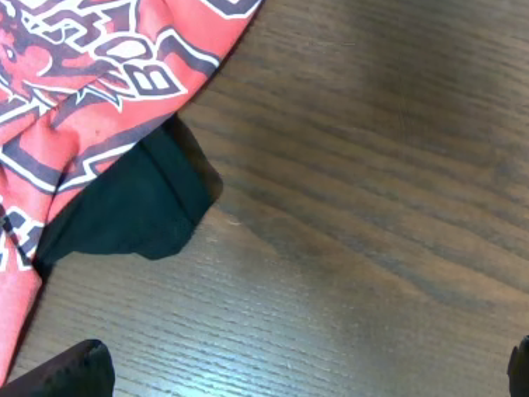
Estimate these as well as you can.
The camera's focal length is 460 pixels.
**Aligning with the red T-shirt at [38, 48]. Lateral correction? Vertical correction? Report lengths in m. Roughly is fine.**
Left 0.12 m; up 0.05 m

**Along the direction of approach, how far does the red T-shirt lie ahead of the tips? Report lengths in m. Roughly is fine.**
0.14 m

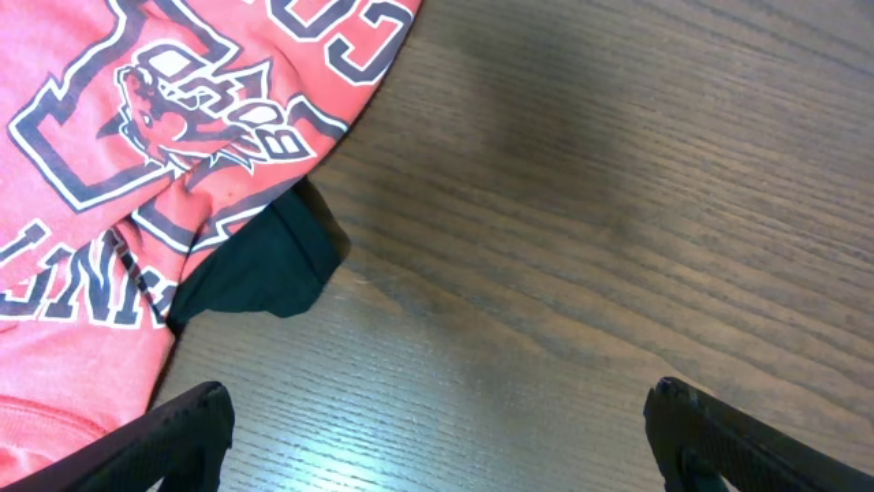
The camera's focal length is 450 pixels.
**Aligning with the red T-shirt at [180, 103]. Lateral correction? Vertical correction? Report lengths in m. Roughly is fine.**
Left 0.12 m; up 0.04 m

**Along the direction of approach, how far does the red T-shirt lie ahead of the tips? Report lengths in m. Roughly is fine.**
0.14 m

